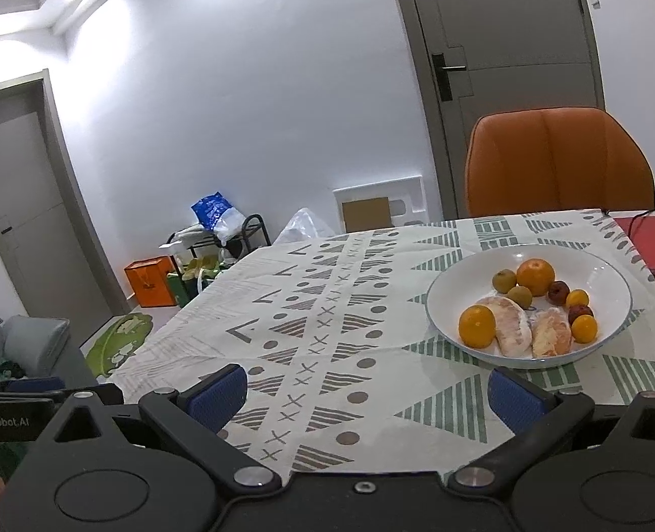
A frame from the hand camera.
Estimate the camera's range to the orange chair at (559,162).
0.755m

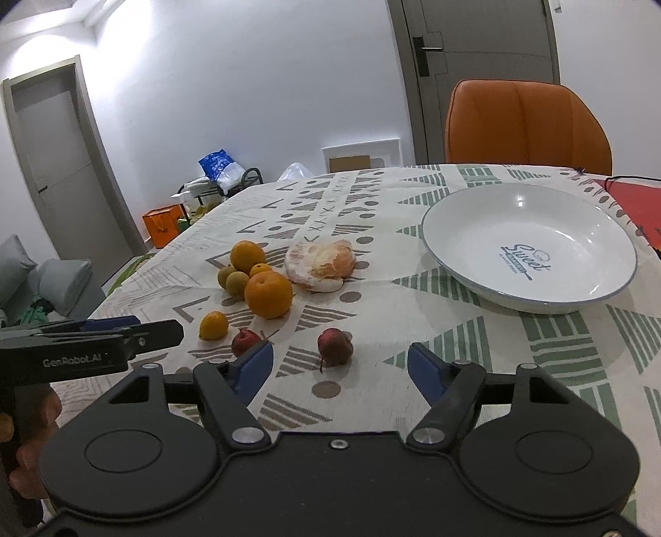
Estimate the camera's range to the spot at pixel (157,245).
2.489m

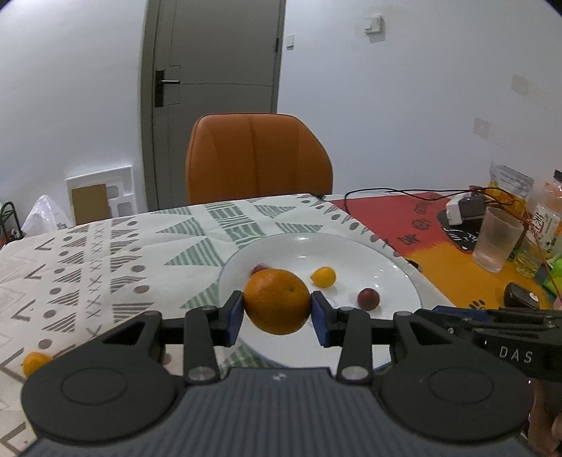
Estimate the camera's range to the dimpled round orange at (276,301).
0.127m

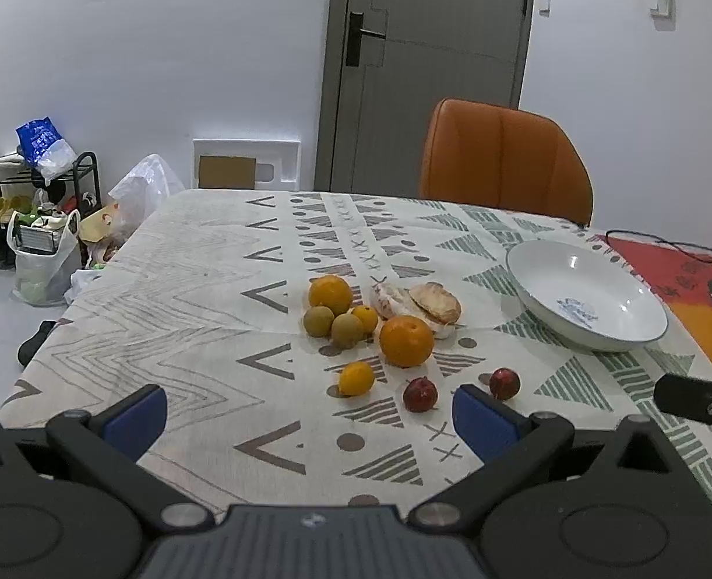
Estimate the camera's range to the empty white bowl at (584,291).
0.491m

